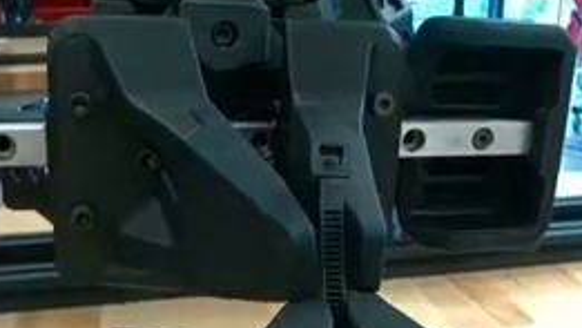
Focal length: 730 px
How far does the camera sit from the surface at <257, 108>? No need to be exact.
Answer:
18 centimetres.
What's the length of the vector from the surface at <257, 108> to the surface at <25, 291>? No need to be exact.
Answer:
27 centimetres.
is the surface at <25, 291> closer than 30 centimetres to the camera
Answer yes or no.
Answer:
No.
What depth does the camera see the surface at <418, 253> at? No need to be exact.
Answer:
45 centimetres.
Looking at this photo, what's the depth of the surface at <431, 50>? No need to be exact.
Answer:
19 centimetres.
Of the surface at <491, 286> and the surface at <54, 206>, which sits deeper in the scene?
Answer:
The surface at <491, 286>.
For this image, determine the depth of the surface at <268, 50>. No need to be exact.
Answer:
18 centimetres.
